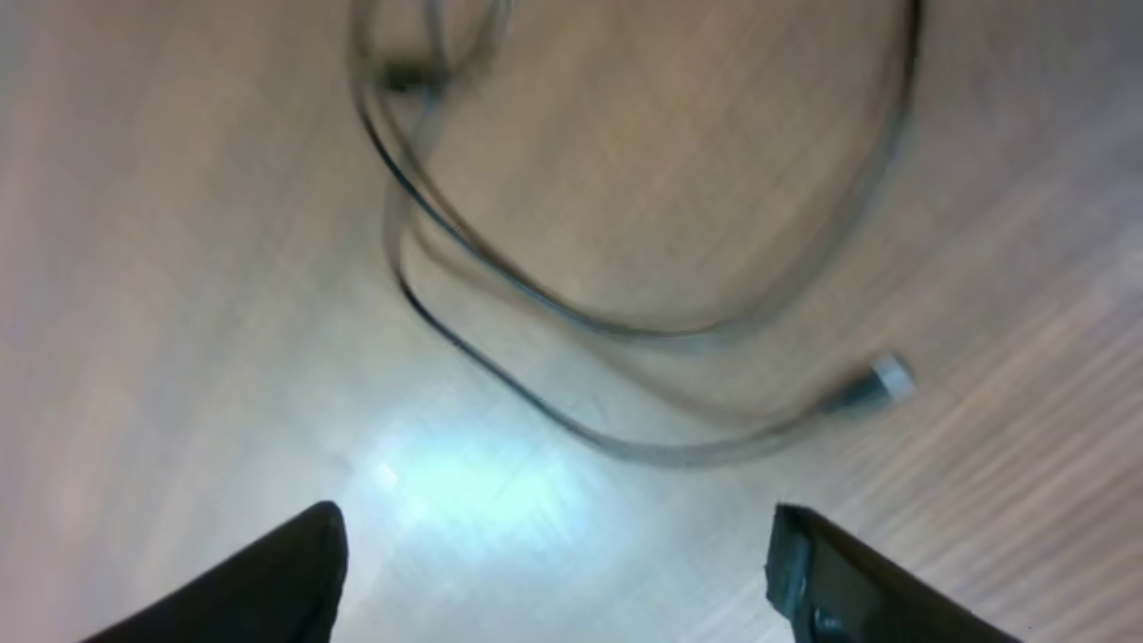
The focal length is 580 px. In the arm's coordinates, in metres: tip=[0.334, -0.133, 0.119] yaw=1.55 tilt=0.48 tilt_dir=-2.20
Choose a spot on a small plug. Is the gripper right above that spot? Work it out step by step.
Small plug: at (879, 386)
Where the gripper would land: (706, 363)
Error right in the image ~ 0.057 m
Error up in the image ~ -0.002 m
Image right, in the arm's axes = (cos(yaw), sin(yaw)) = (cos(1.55), sin(1.55)) = (0.021, 1.000)
Image up, in the arm's axes = (-sin(yaw), cos(yaw)) = (-1.000, 0.021)
Move = error right * image right + error up * image up = 0.057 * (0.021, 1.000) + (-0.002) * (-1.000, 0.021) = (0.003, 0.057) m
Target = tip + move = (0.334, -0.133) + (0.003, 0.057) = (0.337, -0.076) m
Distance to move = sqrt(0.003**2 + 0.057**2) = 0.057 m
Lined up (within 0.02 m)? 0.057 >= 0.02, so no
